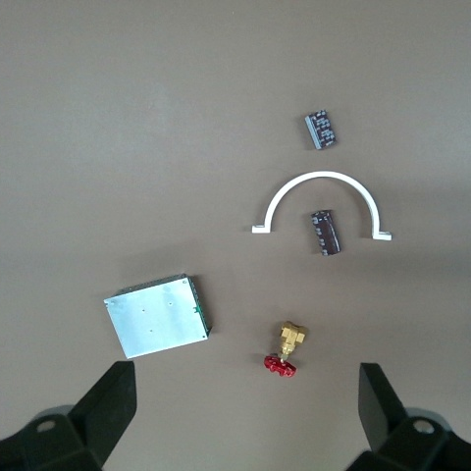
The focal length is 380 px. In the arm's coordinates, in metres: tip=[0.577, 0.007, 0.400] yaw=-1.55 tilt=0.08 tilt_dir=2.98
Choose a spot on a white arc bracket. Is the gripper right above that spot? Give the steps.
White arc bracket: pixel (258, 230)
Going straight down, the gripper lands at: (268, 236)
Gap right in the picture ≈ -0.013 m
Gap up in the picture ≈ 0.013 m
Picture right, in the arm's axes = (cos(yaw), sin(yaw)) = (cos(-1.55), sin(-1.55)) = (0.021, -1.000)
Picture up, in the arm's axes = (-sin(yaw), cos(yaw)) = (1.000, 0.021)
Move = gap right · picture right + gap up · picture up = -0.013 · (0.021, -1.000) + 0.013 · (1.000, 0.021) = (0.013, 0.013) m
New position = tip + move = (0.577, 0.007) + (0.013, 0.013) = (0.590, 0.020) m
Length of the move = √(0.013² + 0.013²) = 0.018 m
Lined up (within 0.02 m)? 0.018 < 0.02, so yes
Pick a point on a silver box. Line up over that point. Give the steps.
Silver box: pixel (155, 314)
Going straight down, the gripper lands at: (268, 236)
Gap right in the picture ≈ -0.166 m
Gap up in the picture ≈ -0.108 m
Picture right, in the arm's axes = (cos(yaw), sin(yaw)) = (cos(-1.55), sin(-1.55)) = (0.021, -1.000)
Picture up, in the arm's axes = (-sin(yaw), cos(yaw)) = (1.000, 0.021)
Move = gap right · picture right + gap up · picture up = -0.166 · (0.021, -1.000) + (-0.108) · (1.000, 0.021) = (-0.111, 0.164) m
New position = tip + move = (0.577, 0.007) + (-0.111, 0.164) = (0.466, 0.171) m
Length of the move = √((-0.111)² + 0.164²) = 0.198 m
Lined up to begin with (within 0.02 m)? 0.198 ≥ 0.02, so no
